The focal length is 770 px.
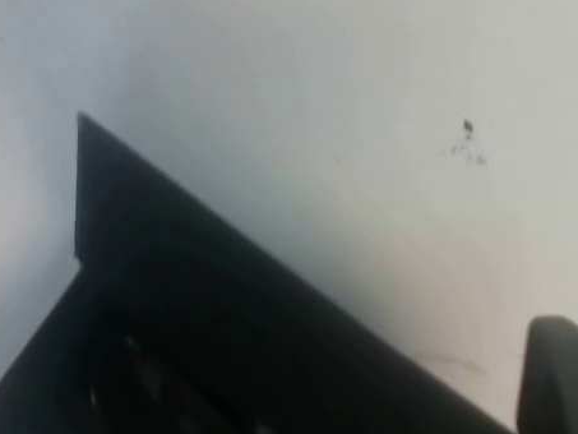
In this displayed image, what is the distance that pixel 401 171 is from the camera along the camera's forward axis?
0.275 m

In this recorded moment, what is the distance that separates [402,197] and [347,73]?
4.9 cm

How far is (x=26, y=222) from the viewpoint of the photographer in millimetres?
300

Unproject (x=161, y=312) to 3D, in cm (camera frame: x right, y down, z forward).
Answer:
(-4.2, 3.2, 25.6)

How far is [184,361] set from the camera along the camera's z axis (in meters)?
0.254

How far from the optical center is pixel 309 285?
268 millimetres

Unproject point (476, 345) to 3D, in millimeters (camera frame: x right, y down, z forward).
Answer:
(64, 44, 265)

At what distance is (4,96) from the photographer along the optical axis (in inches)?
11.98

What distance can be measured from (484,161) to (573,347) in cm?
17.3

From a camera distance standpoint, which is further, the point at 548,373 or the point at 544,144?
the point at 544,144

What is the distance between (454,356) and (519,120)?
84mm

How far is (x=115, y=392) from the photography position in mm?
258

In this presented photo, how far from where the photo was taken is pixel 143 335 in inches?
10.12

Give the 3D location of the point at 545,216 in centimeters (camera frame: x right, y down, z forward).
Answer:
(8.7, 0.0, 26.4)

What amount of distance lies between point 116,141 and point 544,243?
0.158m

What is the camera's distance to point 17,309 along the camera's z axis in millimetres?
297

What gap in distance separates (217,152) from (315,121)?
38mm

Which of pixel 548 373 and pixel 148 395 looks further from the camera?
pixel 148 395

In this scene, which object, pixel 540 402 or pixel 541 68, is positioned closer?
pixel 540 402

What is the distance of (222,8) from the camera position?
0.290 m

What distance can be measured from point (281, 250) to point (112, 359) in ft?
0.230
